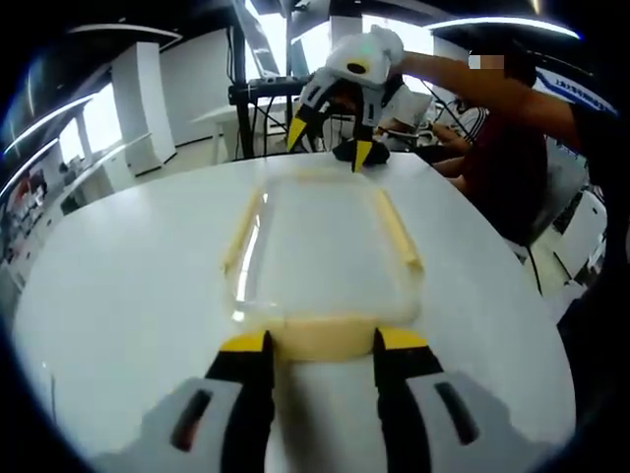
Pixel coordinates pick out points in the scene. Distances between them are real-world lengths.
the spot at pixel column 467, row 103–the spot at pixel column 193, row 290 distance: 139.6 cm.
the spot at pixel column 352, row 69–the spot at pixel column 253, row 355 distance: 27.7 cm.
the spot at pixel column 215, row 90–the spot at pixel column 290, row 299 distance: 467.9 cm.
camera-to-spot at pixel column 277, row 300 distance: 14.0 cm.
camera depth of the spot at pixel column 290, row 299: 14.1 cm.
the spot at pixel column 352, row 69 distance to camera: 18.2 cm.
